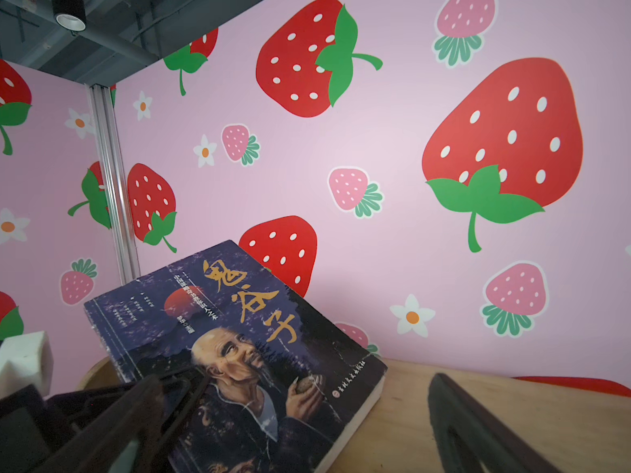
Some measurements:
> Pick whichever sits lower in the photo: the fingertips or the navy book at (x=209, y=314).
the fingertips
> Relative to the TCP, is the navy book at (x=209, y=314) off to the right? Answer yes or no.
no
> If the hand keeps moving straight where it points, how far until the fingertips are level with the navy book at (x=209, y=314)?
11.8 centimeters
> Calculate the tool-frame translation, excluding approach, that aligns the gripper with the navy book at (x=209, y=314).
left: 7.1 centimeters / down: 7.1 centimeters
